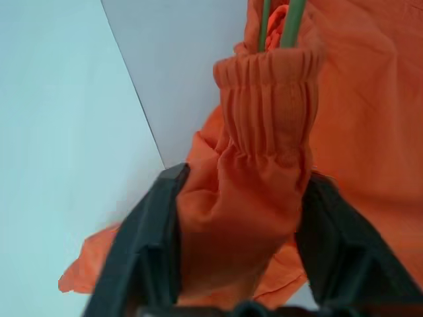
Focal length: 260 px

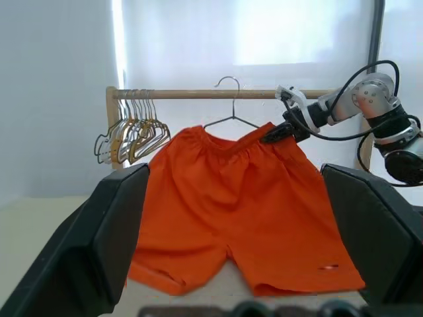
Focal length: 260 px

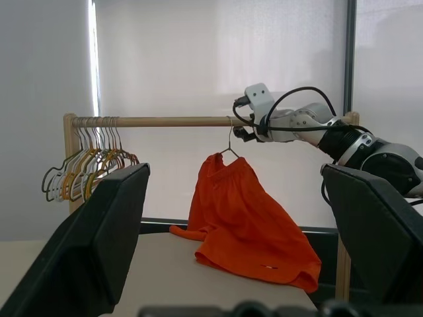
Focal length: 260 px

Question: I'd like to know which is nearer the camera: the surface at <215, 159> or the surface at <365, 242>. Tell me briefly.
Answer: the surface at <365, 242>

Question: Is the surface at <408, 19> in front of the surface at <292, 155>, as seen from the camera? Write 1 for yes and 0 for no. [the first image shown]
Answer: 0

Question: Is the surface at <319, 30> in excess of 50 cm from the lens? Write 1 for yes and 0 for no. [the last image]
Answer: 1

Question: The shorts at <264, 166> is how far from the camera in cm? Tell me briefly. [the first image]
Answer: 7 cm or so.

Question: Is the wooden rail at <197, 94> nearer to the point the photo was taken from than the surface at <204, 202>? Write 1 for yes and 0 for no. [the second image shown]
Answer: 0

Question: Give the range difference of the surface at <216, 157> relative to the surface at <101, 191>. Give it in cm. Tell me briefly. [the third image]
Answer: Roughly 63 cm.

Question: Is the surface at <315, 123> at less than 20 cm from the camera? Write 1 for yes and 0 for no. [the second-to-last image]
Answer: 0

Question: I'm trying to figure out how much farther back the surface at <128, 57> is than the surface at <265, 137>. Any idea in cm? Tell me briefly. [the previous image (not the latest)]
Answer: Roughly 52 cm.

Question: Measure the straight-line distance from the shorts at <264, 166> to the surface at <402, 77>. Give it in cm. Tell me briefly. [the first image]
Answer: Roughly 22 cm in a straight line.

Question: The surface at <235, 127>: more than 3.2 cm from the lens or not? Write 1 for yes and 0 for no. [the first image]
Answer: 1

